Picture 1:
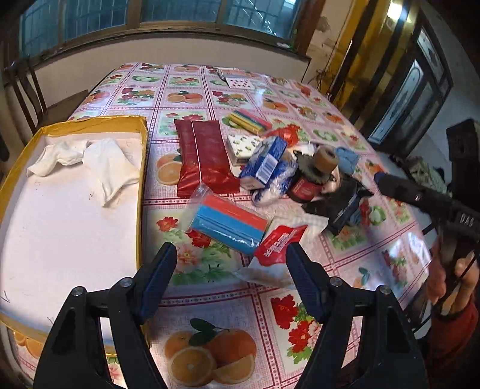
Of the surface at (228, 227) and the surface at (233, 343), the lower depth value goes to the surface at (233, 343).
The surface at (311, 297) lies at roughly 2.8 in from the camera.
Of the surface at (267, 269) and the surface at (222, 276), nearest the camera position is the surface at (267, 269).
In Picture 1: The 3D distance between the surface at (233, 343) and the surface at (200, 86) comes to 22.0 in.
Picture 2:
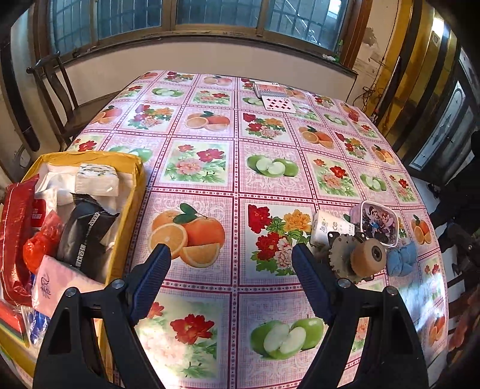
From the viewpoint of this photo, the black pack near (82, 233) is 5.3 in away.
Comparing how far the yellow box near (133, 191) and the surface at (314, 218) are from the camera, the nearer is the yellow box near (133, 191).
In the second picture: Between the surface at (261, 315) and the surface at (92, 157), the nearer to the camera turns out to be the surface at (261, 315).
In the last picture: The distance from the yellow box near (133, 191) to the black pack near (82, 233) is 2.9 in.
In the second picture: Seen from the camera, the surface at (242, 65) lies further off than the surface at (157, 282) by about 36.0 in.
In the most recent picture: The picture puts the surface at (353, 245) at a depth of 6.4 in.
